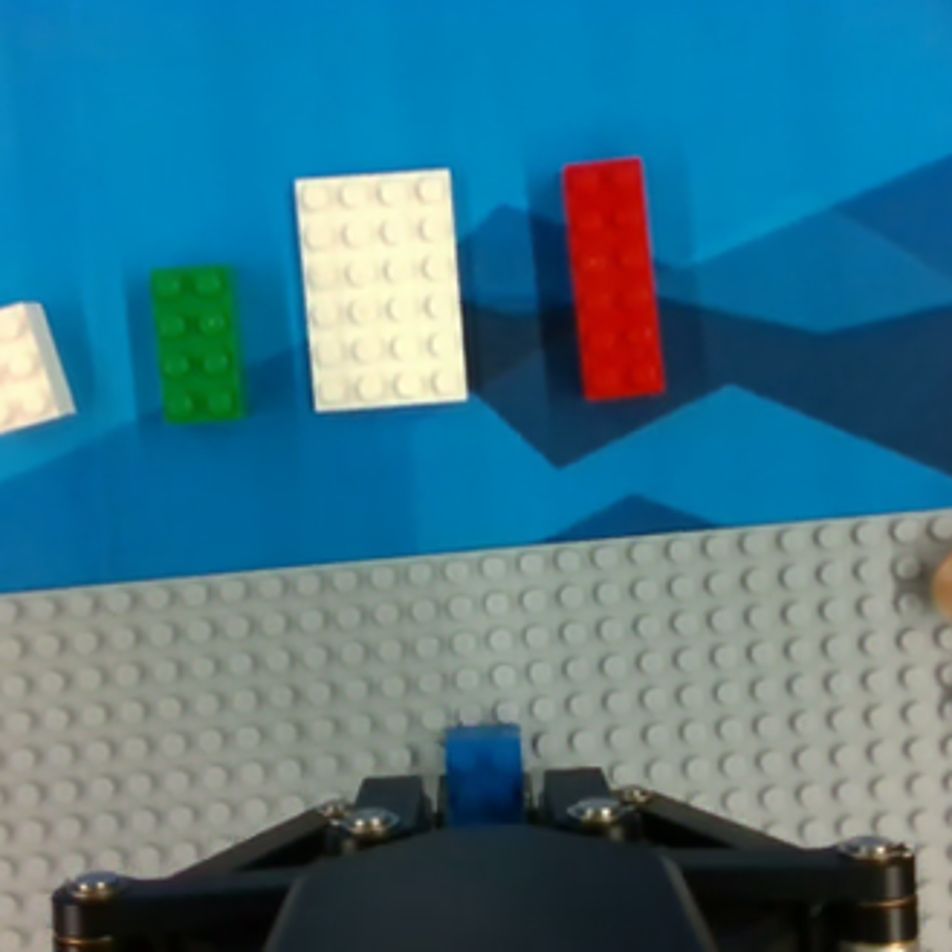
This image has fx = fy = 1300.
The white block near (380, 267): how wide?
3.2 cm.
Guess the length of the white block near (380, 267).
4.8 cm.
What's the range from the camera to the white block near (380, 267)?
26.9 cm.
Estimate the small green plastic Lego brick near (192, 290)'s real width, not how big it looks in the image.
1.6 cm.
